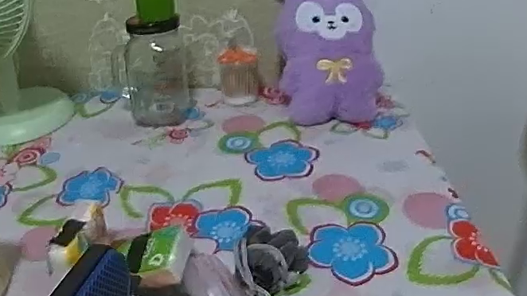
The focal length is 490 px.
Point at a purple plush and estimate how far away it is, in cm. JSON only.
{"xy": [332, 76], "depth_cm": 62.7}
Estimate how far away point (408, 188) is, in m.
0.510
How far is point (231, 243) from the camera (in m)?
0.417
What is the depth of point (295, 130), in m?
0.627
